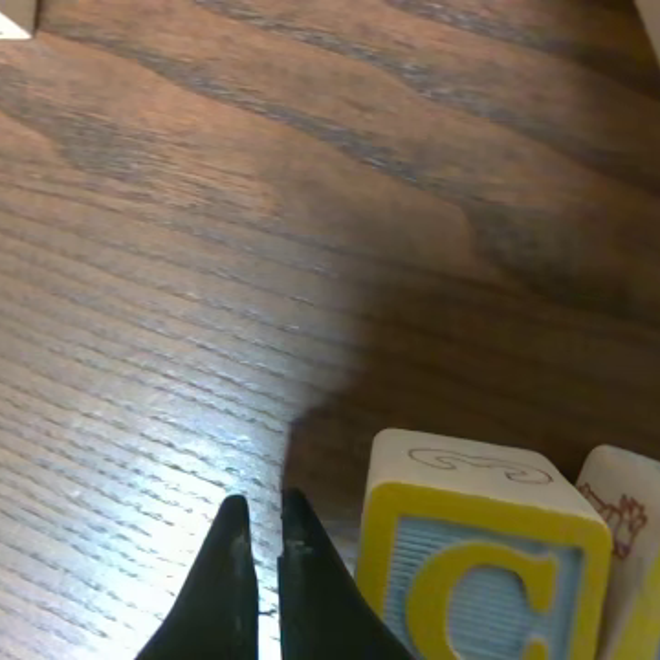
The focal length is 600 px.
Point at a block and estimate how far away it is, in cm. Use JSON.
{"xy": [484, 534], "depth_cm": 7.5}
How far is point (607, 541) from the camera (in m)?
0.073
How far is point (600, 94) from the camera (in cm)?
9.6
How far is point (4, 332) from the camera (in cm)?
12.4
